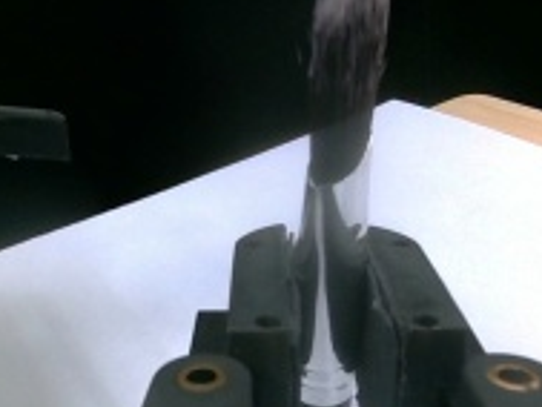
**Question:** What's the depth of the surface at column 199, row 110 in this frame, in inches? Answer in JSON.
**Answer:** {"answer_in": 37.4}

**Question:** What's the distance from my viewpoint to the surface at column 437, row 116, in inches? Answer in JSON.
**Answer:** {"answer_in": 22.3}

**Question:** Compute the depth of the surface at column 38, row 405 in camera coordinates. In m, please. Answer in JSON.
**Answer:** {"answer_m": 0.327}

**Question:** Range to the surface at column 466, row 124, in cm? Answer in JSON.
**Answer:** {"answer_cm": 53.9}

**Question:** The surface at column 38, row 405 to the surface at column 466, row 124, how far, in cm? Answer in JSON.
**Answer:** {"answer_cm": 40.1}

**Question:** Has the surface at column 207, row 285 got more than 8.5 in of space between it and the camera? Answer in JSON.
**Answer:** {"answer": true}

